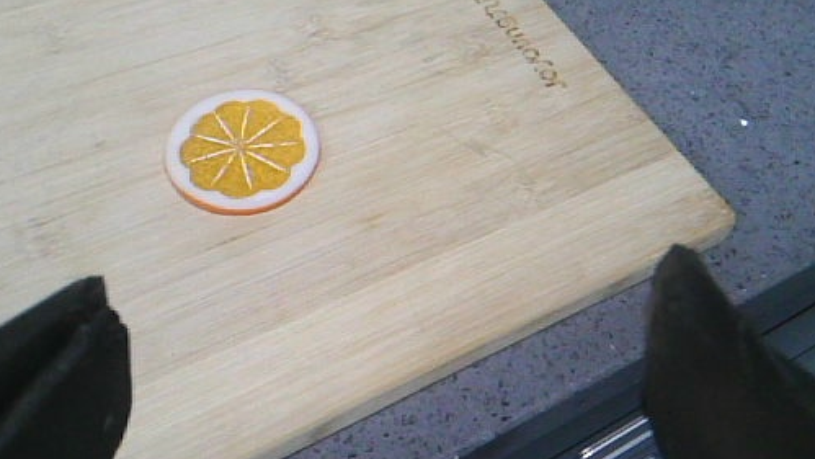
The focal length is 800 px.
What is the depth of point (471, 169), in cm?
31.0
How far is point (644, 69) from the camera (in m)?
0.368
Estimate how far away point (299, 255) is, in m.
0.282
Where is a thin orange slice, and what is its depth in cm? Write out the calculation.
Pixel: (245, 146)
Endpoints: (167, 151), (319, 151)
Size in the image = 319 - 167 = 152 px
Physical size ≈ 5.6 cm
Distance = focal length * physical size / size in the image = 800 * 5.6 / 152 = 29.5 cm
